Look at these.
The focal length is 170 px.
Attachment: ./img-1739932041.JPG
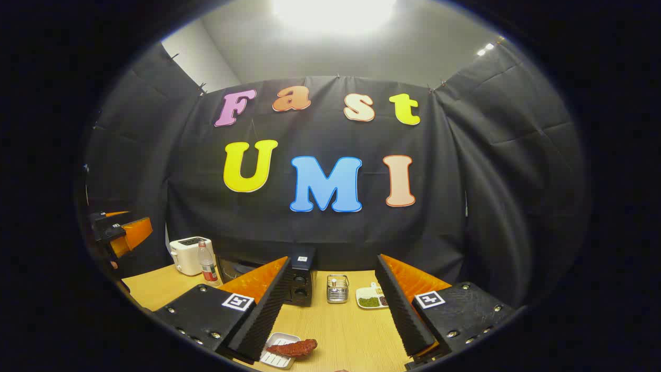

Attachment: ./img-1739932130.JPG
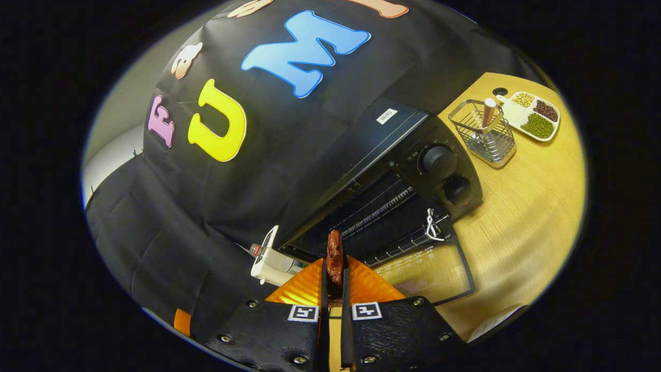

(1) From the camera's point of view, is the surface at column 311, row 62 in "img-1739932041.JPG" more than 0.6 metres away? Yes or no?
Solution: yes
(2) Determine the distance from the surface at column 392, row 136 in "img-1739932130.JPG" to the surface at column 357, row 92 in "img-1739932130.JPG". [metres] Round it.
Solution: It comes to 0.34 metres.
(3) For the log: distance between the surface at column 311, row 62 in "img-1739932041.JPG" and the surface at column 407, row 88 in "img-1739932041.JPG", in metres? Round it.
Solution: Just about 1.18 metres.
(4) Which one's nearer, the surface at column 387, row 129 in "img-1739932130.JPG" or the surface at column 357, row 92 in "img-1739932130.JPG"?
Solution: Closer: the surface at column 387, row 129 in "img-1739932130.JPG"
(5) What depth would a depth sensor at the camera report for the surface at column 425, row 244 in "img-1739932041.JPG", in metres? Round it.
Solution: The camera is 0.74 metres from the surface at column 425, row 244 in "img-1739932041.JPG".
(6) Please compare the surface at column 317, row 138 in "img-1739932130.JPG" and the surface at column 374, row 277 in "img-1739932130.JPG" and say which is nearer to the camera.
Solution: The closer one is the surface at column 374, row 277 in "img-1739932130.JPG".
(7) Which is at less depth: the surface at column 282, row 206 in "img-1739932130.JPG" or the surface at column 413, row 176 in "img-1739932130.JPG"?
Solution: The surface at column 413, row 176 in "img-1739932130.JPG" is closer to the camera.
